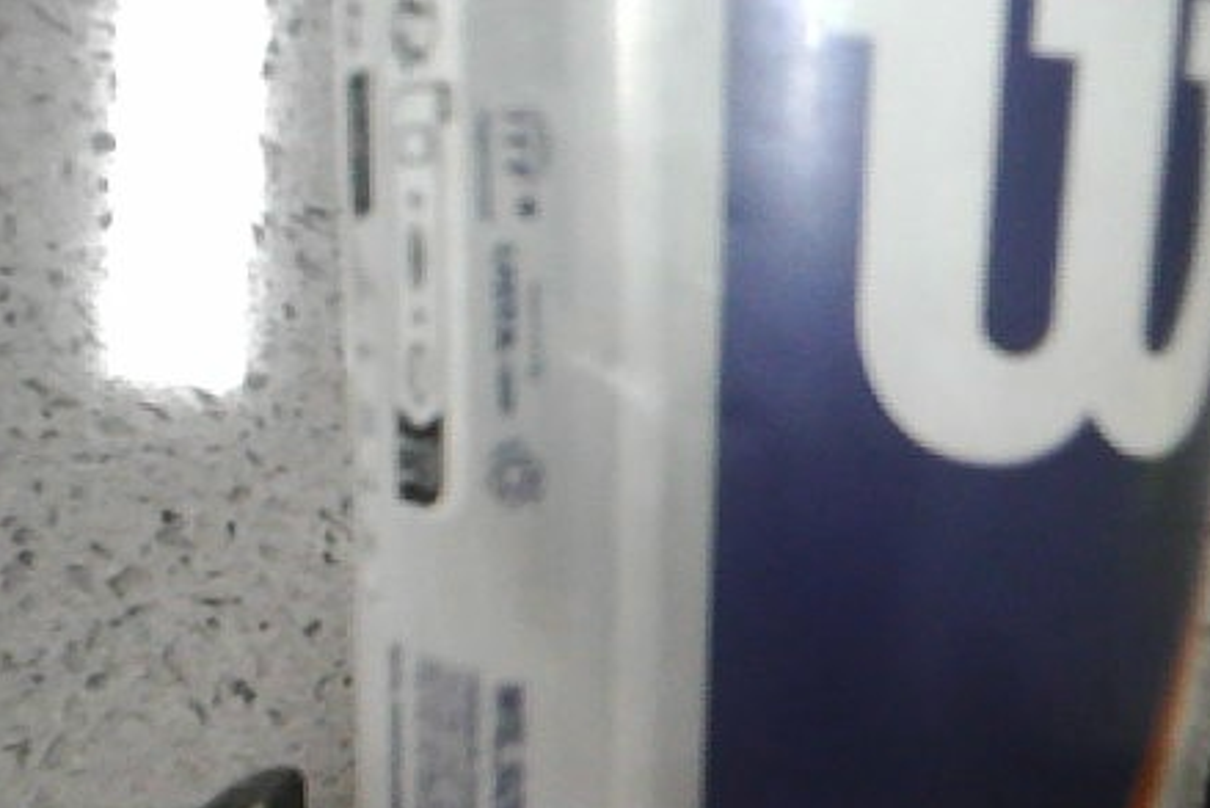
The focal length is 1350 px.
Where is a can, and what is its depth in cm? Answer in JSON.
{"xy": [795, 202], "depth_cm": 7.5}
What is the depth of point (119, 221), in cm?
14.5
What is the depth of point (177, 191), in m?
0.146
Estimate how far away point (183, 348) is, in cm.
14.9
